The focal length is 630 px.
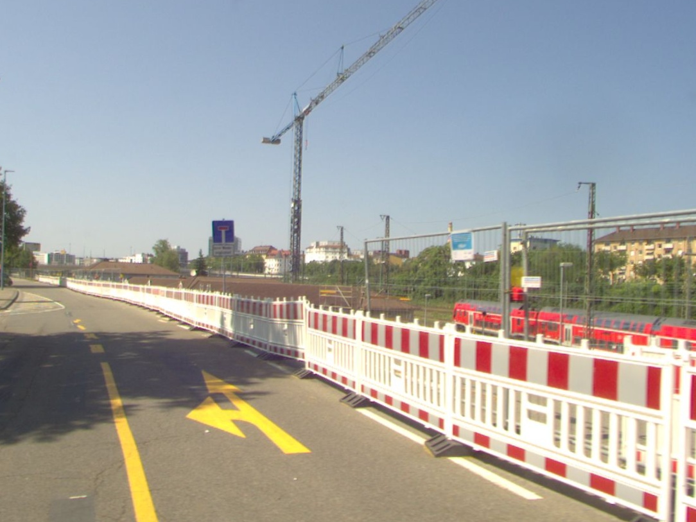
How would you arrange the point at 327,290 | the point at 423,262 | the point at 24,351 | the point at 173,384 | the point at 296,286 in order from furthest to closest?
the point at 296,286, the point at 327,290, the point at 24,351, the point at 173,384, the point at 423,262

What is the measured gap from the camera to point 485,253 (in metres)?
6.34

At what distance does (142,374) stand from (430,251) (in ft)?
16.6

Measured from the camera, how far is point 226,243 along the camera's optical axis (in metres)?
17.0

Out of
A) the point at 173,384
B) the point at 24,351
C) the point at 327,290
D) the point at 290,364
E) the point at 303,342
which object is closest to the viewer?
the point at 173,384

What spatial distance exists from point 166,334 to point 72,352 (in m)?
4.28

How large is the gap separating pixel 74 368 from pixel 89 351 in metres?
2.27

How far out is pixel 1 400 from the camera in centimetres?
744

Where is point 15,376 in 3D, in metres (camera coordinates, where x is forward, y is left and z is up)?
(9.18, 5.08, -1.69)

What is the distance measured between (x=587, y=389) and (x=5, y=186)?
257 ft

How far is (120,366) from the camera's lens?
10356 millimetres

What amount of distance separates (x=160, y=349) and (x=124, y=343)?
1.54 meters

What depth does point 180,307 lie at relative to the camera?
20.0 meters

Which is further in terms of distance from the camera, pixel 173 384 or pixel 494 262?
pixel 173 384

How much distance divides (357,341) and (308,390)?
122cm

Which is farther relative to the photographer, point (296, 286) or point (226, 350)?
point (296, 286)

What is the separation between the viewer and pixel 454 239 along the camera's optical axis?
6.97 m

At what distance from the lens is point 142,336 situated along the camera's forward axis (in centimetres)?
1556

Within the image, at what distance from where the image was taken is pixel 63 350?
12304mm

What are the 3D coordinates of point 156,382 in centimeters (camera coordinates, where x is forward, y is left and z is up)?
(886, 276, -169)

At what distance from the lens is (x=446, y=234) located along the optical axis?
279 inches

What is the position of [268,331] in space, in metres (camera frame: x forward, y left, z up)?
(11.84, 1.53, -1.29)

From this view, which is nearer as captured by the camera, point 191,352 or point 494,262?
point 494,262
